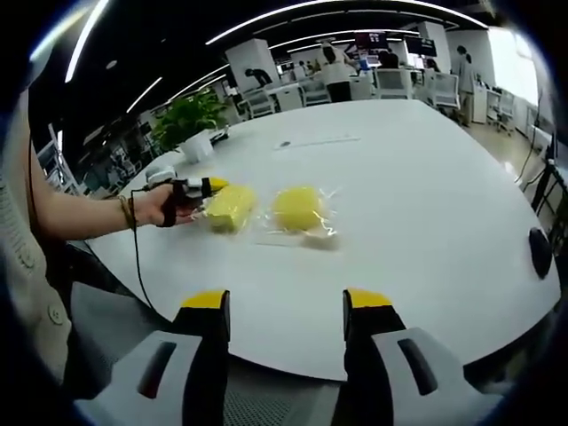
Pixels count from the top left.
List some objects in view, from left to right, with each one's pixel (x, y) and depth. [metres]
white office chair: [131, 169]; 4.013 m
green potted plant: [186, 124]; 0.653 m
white office chair: [260, 104]; 3.020 m
white office chair: [313, 91]; 2.715 m
computer monitor: [373, 61]; 2.156 m
white office chair: [391, 83]; 1.729 m

